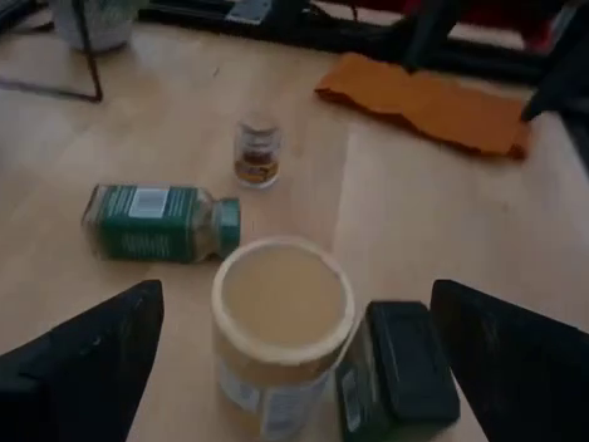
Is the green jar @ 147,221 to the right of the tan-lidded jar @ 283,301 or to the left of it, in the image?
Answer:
Left
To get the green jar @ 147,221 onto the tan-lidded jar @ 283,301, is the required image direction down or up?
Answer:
Down
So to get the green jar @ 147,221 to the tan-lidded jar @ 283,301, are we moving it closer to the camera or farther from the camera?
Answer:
Closer
